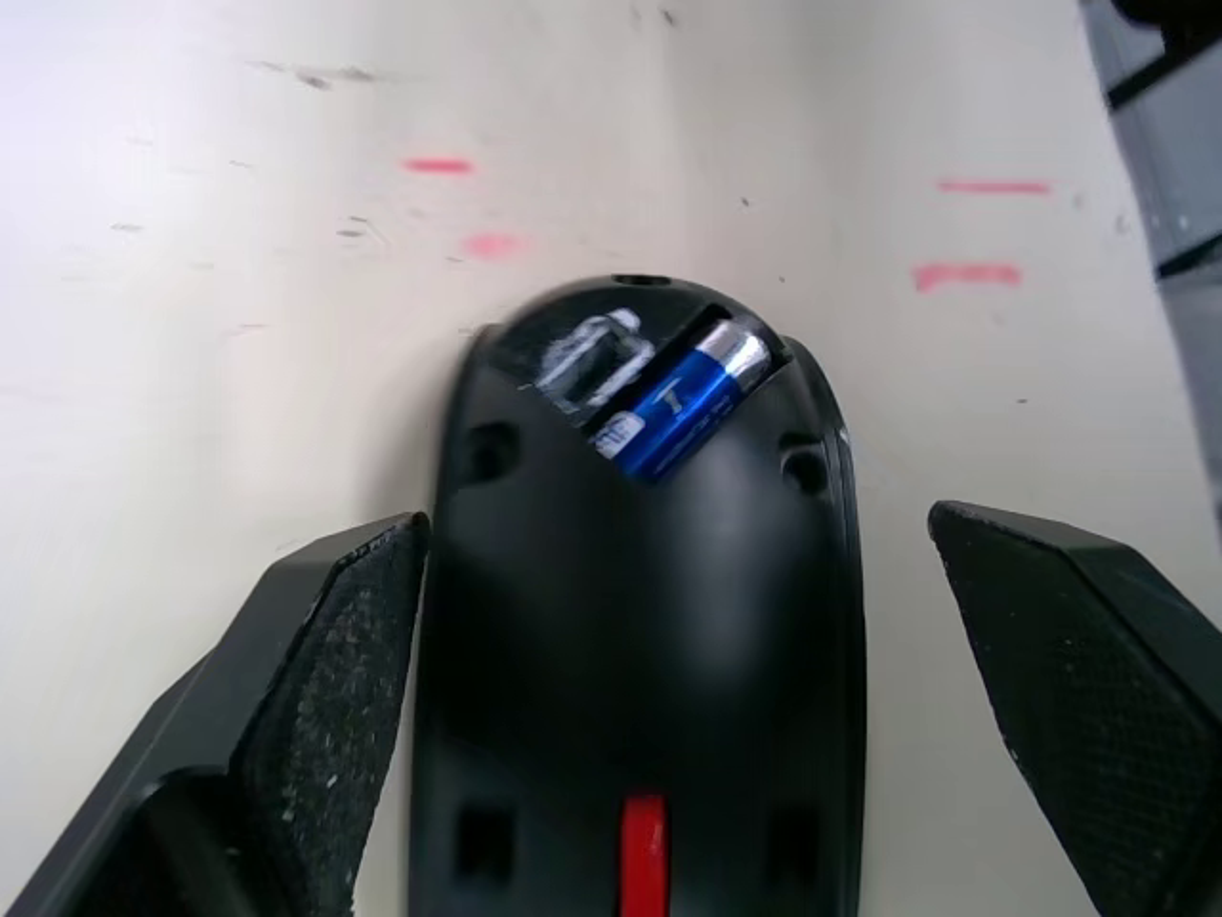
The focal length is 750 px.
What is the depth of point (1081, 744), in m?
0.07
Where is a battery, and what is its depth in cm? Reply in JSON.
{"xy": [652, 438], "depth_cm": 10.5}
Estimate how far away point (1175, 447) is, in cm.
13.0
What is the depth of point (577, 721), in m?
0.09
